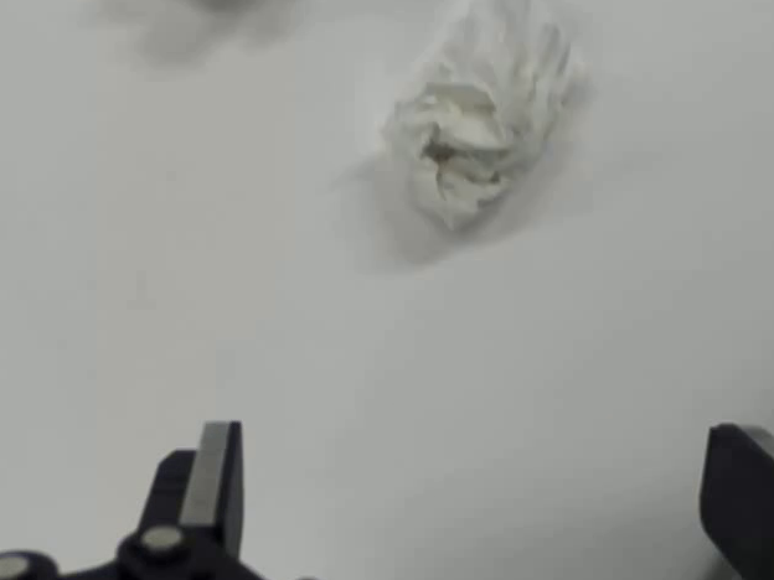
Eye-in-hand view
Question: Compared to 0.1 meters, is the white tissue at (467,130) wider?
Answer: no

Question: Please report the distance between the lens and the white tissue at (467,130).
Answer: It's about 0.234 meters away.

